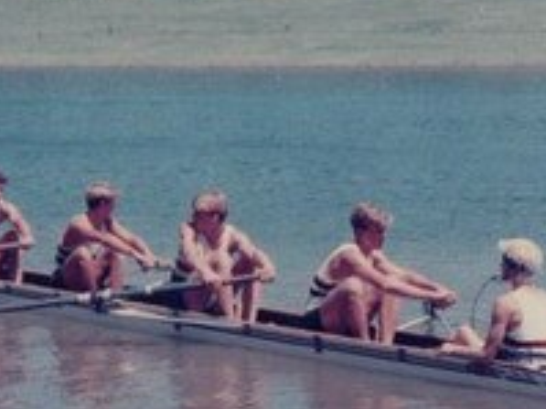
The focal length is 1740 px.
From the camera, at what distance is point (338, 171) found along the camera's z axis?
41044 mm

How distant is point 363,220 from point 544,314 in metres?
1.88

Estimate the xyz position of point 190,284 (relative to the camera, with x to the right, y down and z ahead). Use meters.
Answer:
(-0.84, 0.81, 17.65)

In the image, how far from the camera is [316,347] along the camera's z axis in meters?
16.3

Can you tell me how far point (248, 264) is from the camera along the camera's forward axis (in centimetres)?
1771

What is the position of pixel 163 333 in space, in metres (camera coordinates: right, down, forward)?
(-1.13, 1.33, 17.94)

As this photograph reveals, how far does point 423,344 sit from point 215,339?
249cm

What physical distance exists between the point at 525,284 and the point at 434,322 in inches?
75.3

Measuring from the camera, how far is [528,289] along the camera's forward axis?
48.1 ft

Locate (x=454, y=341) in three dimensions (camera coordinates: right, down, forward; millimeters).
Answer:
(1579, 1196, 15223)

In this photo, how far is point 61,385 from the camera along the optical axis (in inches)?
637

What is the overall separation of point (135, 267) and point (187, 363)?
8.00 metres

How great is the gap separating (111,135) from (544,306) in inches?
1530

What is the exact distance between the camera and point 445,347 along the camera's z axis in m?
15.1

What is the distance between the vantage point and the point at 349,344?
52.2 ft

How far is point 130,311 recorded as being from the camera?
726 inches

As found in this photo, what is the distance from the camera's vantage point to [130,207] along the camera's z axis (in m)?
33.8

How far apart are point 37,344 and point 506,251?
624 cm
